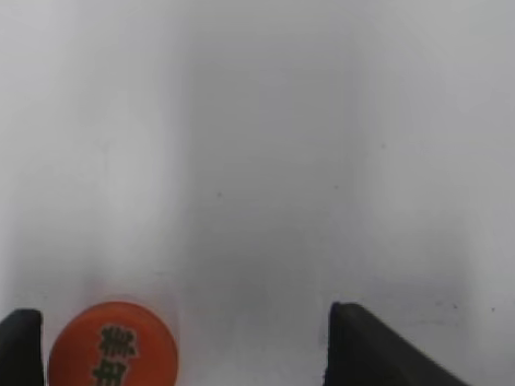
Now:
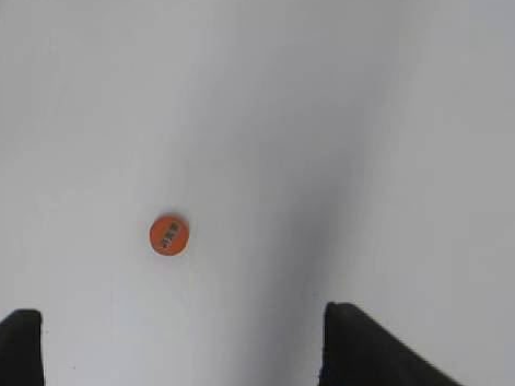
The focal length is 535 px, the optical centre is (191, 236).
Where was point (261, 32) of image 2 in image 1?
out of view
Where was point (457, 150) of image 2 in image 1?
out of view
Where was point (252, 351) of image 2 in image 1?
out of view
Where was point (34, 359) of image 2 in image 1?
on the gripper
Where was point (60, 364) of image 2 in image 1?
out of view
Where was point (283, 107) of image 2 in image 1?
out of view
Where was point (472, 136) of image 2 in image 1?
out of view
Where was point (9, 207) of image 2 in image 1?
out of view
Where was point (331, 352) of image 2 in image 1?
on the gripper
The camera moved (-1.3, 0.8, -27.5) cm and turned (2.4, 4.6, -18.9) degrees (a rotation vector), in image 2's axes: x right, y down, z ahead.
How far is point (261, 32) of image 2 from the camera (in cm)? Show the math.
Match in image 1: out of view, so can't triangulate
Estimated depth ~ 39.8 cm
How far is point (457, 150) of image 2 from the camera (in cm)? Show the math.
Match in image 1: out of view, so can't triangulate
Estimated depth ~ 39.7 cm
